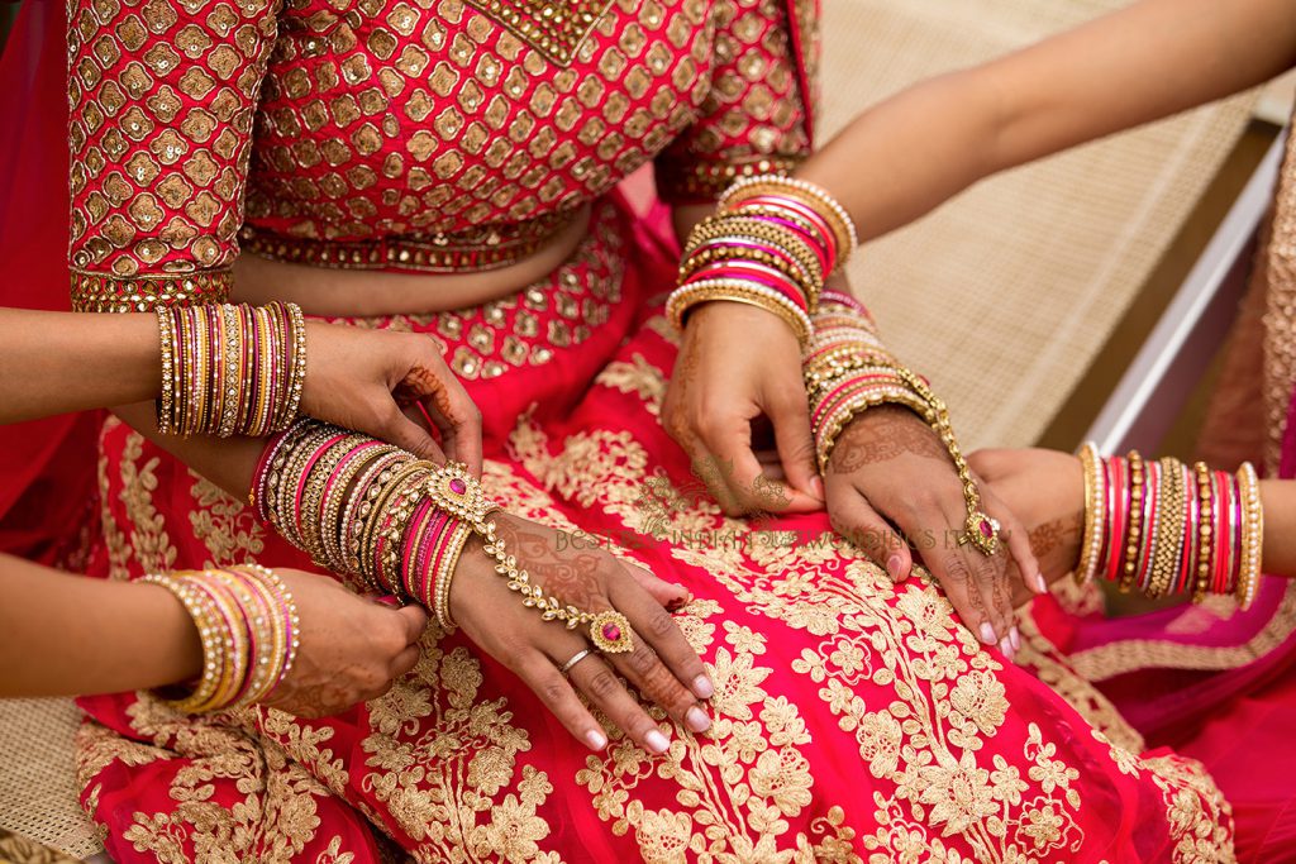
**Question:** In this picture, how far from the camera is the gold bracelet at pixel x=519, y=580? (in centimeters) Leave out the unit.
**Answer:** 125

